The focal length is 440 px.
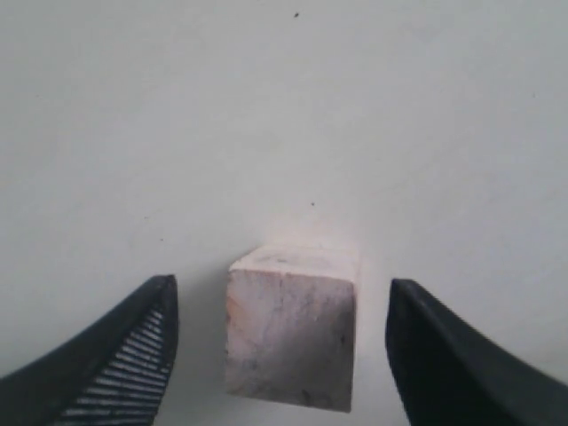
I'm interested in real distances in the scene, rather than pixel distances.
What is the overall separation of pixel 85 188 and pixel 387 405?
147mm

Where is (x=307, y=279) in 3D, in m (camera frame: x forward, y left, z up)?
(0.123, -0.007, -0.024)

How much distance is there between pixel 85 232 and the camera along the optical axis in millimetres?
186

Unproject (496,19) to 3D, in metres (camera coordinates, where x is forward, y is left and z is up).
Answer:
(0.147, -0.071, 0.058)

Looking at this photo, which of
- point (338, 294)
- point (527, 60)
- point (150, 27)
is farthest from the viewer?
point (150, 27)

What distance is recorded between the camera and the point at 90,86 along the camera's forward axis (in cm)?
18.2

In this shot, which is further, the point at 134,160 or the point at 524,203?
the point at 134,160

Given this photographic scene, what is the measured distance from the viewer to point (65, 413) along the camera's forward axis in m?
0.06

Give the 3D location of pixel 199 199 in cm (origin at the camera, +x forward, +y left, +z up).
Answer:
(17.4, 3.3, -0.2)

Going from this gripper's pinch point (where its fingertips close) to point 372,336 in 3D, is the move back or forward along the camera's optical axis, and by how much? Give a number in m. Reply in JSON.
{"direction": "forward", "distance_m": 0.042}

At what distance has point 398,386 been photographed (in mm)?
110

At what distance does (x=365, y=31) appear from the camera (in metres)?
0.16

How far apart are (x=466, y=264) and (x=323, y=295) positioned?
6.1 centimetres

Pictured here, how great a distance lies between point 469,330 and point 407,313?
0.62 inches

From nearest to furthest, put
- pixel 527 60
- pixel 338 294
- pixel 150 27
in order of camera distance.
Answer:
pixel 338 294 < pixel 527 60 < pixel 150 27

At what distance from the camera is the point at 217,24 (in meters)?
0.17

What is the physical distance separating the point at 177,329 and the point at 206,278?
0.06 meters

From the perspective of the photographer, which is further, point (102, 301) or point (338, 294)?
point (102, 301)

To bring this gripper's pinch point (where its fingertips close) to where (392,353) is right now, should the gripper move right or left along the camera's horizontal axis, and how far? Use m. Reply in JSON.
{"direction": "right", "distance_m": 0.027}

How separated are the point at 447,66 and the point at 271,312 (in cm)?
10.2

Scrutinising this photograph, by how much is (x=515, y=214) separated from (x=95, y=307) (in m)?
0.17

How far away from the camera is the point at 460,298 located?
154 mm

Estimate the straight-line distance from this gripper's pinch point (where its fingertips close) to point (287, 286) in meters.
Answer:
0.007

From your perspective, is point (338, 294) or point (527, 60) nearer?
point (338, 294)

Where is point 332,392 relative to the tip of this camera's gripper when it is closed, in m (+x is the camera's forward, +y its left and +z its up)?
(0.004, -0.012, -0.024)

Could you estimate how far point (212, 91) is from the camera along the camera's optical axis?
0.17 metres

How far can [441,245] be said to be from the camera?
0.508ft
